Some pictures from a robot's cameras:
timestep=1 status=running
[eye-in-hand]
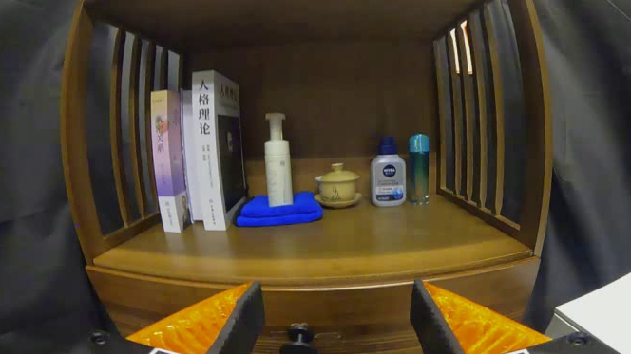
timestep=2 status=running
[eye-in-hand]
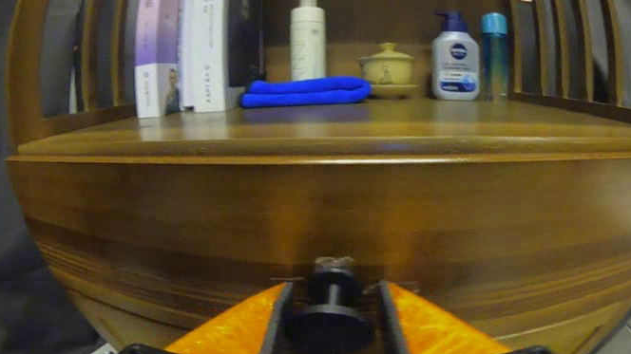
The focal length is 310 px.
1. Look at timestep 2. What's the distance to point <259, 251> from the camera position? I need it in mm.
143 mm from the camera.
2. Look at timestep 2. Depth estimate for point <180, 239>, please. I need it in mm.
About 148 mm.
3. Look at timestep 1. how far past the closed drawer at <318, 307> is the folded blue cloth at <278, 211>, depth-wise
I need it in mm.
The folded blue cloth at <278, 211> sits 190 mm further back.
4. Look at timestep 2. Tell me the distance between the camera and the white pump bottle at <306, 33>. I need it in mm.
The depth is 333 mm.
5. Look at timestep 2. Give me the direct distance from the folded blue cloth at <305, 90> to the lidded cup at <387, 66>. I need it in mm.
Roughly 115 mm.
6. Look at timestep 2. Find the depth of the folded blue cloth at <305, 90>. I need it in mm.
About 305 mm.
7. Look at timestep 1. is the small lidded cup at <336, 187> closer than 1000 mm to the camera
yes
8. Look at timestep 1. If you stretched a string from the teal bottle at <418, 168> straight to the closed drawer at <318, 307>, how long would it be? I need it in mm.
approx 343 mm
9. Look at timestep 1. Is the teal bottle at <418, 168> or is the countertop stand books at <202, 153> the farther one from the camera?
The teal bottle is farther.
